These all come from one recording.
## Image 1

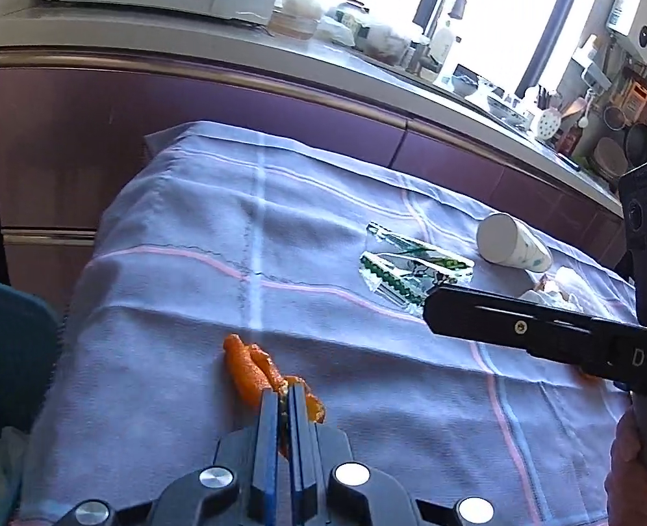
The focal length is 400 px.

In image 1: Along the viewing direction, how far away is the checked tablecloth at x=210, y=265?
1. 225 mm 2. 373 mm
1. 225 mm
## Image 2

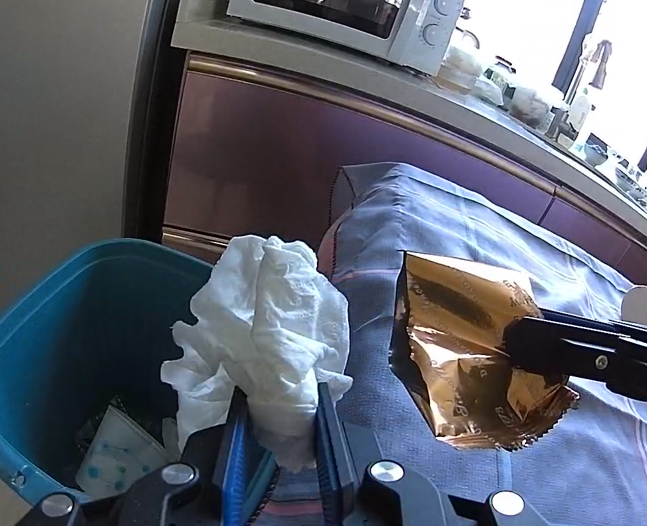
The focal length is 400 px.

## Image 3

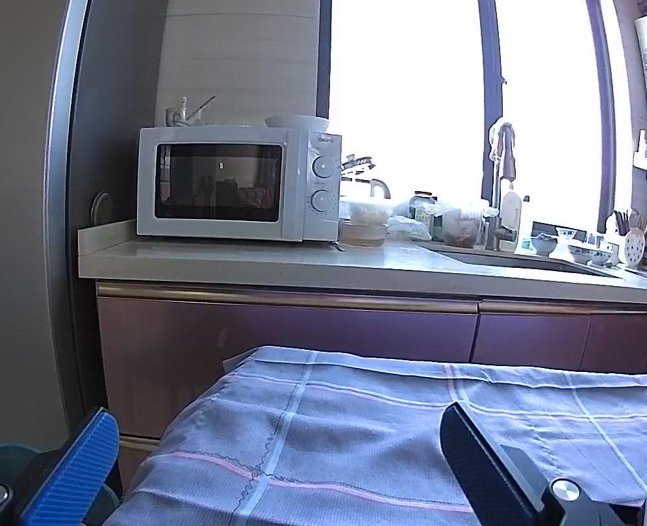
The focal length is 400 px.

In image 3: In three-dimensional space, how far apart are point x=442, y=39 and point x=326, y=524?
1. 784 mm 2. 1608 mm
2. 1608 mm
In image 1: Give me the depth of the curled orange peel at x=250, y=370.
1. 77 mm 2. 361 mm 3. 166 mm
3. 166 mm
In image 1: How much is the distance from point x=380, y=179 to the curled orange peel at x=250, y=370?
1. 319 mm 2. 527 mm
1. 319 mm
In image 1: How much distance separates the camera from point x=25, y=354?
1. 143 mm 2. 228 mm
2. 228 mm
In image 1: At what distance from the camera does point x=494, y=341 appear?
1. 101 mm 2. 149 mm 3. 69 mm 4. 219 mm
2. 149 mm
